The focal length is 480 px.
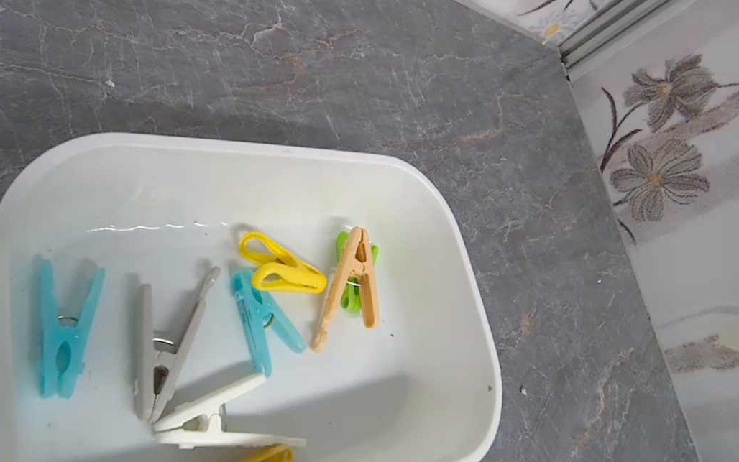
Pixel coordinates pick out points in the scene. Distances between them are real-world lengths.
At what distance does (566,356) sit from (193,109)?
0.38 metres

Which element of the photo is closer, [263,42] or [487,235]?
[263,42]

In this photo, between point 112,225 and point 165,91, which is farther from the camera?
point 165,91

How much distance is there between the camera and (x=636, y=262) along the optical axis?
0.70 meters

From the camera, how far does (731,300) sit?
628 millimetres

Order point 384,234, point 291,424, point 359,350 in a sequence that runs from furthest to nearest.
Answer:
1. point 384,234
2. point 359,350
3. point 291,424

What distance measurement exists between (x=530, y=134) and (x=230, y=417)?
45.1cm

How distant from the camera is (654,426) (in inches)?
20.58

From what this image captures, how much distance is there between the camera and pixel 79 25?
0.835 ft

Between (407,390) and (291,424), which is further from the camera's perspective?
(407,390)

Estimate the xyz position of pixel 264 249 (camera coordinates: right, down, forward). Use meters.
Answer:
(-0.063, 0.011, 0.280)

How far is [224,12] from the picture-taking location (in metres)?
0.33

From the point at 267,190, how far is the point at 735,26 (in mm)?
644

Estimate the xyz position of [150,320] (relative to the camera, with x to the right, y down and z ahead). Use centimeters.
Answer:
(-10.3, 3.9, 21.4)

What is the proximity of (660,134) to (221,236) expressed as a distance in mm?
635

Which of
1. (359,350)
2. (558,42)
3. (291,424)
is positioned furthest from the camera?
(558,42)

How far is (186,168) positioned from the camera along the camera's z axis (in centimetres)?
21.2

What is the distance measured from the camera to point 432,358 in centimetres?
31.4

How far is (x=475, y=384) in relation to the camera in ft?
0.95

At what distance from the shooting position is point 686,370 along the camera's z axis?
0.66 metres

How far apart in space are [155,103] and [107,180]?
92mm

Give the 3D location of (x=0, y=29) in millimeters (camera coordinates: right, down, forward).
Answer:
(-188, -96, 225)

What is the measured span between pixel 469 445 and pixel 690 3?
0.65m
